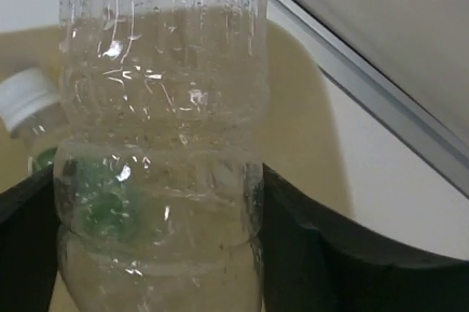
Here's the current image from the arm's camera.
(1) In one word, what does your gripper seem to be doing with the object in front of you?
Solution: Holding
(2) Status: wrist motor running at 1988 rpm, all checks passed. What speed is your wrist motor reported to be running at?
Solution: 1988 rpm
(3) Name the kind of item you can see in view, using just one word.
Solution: Bottles
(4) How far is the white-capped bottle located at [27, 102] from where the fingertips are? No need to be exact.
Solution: 8 centimeters
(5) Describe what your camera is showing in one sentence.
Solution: A clear, ridged plastic bottle sits between dark gripper fingers, with a white-capped bottle behind it in a tan area beside a pale surface.
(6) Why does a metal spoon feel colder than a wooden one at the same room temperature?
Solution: Metal conducts heat away from your hand faster than wood does.
